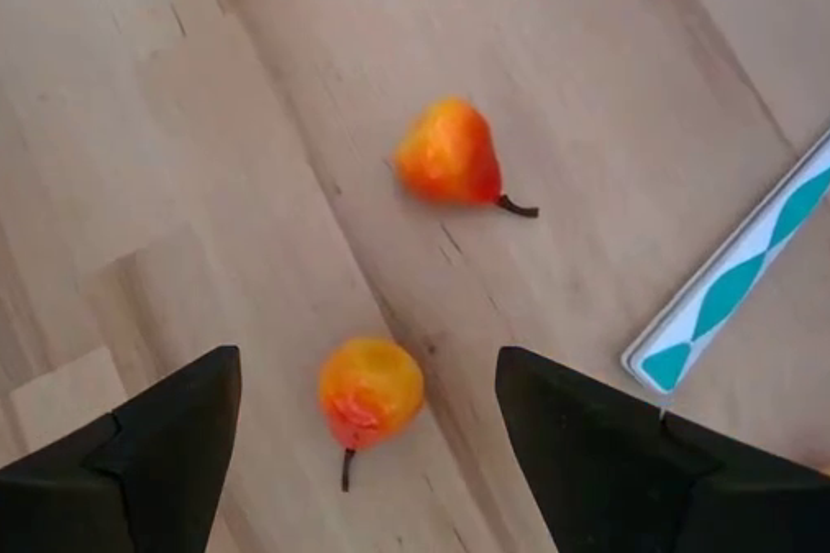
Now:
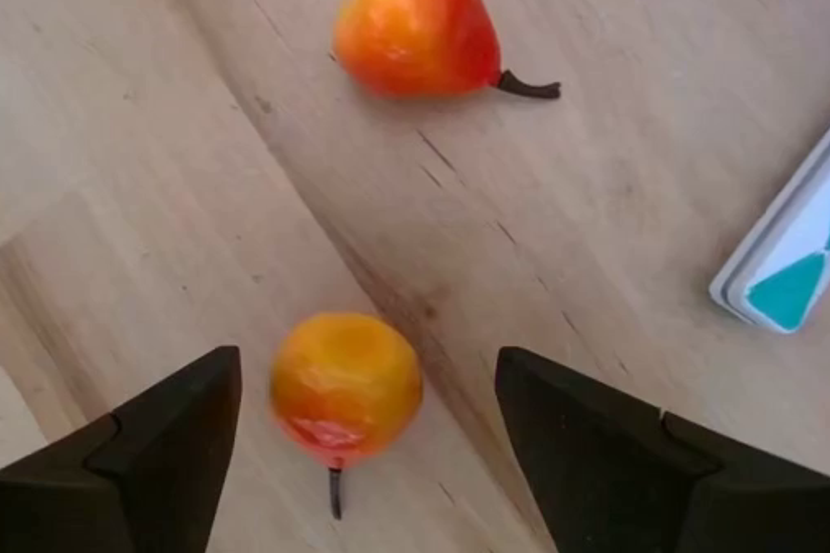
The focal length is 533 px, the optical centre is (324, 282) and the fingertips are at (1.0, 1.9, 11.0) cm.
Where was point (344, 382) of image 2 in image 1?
[373, 383]
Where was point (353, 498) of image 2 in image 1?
[358, 477]
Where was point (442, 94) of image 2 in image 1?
[460, 202]
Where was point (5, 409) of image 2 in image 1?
[101, 378]
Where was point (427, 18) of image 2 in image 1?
[458, 154]
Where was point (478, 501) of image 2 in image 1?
[449, 491]
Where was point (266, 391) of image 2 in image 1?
[306, 388]
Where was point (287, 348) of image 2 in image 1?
[336, 356]
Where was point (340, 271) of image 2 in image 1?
[373, 311]
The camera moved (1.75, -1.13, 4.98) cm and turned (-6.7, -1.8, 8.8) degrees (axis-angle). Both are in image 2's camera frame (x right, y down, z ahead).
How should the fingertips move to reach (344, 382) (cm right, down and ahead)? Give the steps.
Same point in image 1: (373, 383)
Lens distortion: small
Without the rotation = (373, 383) rotated by (6.7, 1.8, -8.8) degrees = (399, 310)
Shift in y = 310 - 382 = -72 px
Pixels from centre = 310 - 282 = 28 px
Depth = (focal length * move down - pixels from centre * move ahead) / shift = (533 * (-1.13) - 28 * 4.98) / (-72) = (-602.29 - 139.44) / (-72) = -741.73 / (-72) = 10.3 cm
Right of the camera = (x - centre x) * depth / focal length = (344 - 324) * 10.3 / 533 = 0.4 cm
Down from the camera = (y - centre y) * depth / focal length = (382 - 282) * 10.3 / 533 = 1.9 cm
From the fingertips = (right, down, depth) - fingertips = (0.4, 1.9, 10.3) - (1.0, 1.9, 11.0) = (-0.6, 0.0, -0.7) cm
Between the fingers? yes
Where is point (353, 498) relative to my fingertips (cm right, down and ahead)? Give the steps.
Same point in image 1: (358, 477)
Lens distortion: small
Without the rotation = (358, 477) rotated by (6.7, 1.8, -8.8) degrees = (397, 401)
Shift in y = 401 - 498 = -97 px
Pixels from centre = 401 - 282 = 119 px
Depth = (focal length * move down - pixels from centre * move ahead) / shift = (533 * (-1.13) - 119 * 4.98) / (-97) = (-602.29 - 592.62) / (-97) = -1194.91 / (-97) = 12.3 cm
Right of the camera = (x - centre x) * depth / focal length = (353 - 324) * 12.3 / 533 = 0.7 cm
Down from the camera = (y - centre y) * depth / focal length = (498 - 282) * 12.3 / 533 = 5.0 cm
From the fingertips = (right, down, depth) - fingertips = (0.7, 5.0, 12.3) - (1.0, 1.9, 11.0) = (-0.3, 3.1, 1.3) cm
Between the fingers? no
